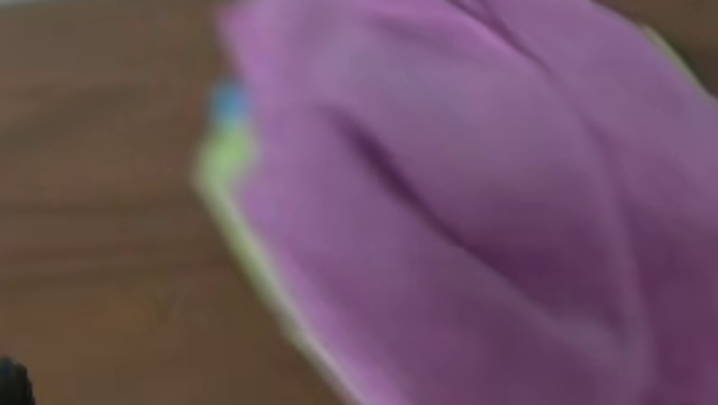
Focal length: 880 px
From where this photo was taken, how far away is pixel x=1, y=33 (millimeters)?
415 millimetres.
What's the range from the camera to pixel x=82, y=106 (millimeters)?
387 millimetres.
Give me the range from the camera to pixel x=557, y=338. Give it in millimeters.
243 millimetres.
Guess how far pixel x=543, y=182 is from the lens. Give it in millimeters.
246 millimetres.
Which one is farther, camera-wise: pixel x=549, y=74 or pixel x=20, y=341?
Pixel x=20, y=341.
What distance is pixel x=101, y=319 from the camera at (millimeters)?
336 millimetres.
